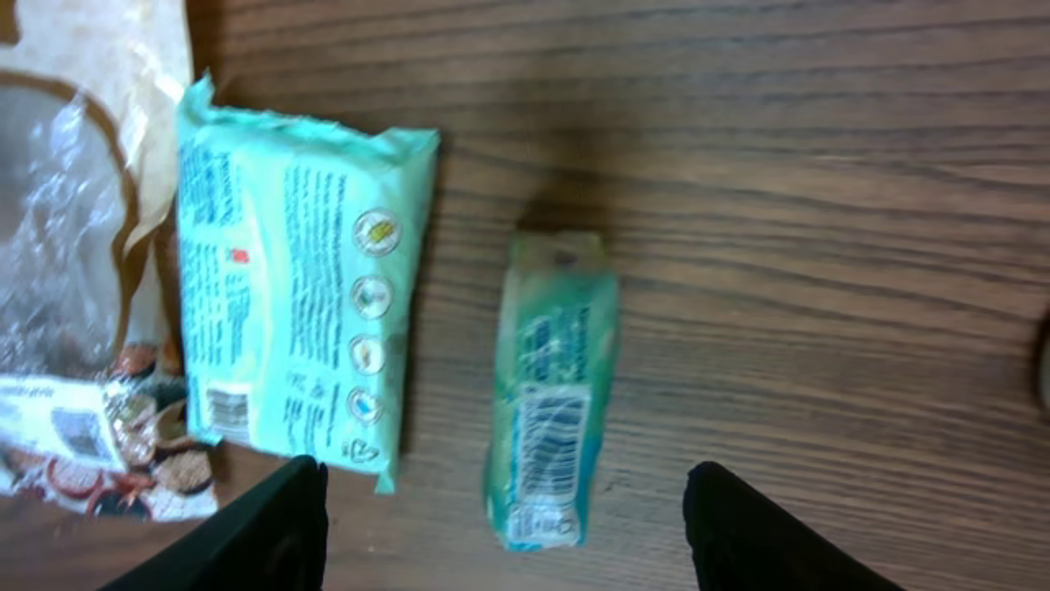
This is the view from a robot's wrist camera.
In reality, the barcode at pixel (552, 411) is 0.015 m wide.
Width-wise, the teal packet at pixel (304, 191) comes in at 0.072 m.
